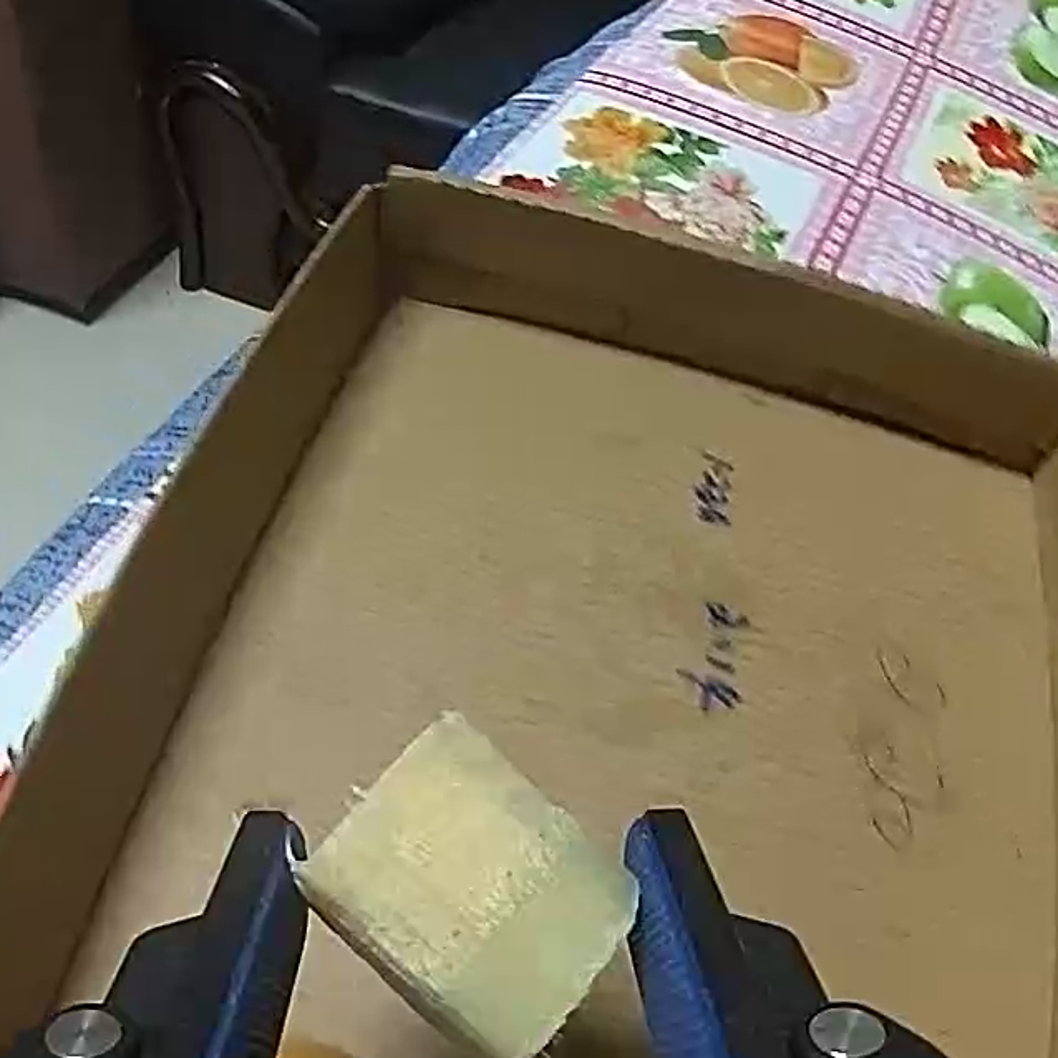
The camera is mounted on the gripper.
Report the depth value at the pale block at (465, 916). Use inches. Depth: 4.1 in.
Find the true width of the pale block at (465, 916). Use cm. About 3.3 cm across.
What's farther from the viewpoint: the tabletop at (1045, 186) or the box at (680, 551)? Looks like the tabletop.
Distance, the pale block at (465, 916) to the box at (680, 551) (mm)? Roughly 147 mm.
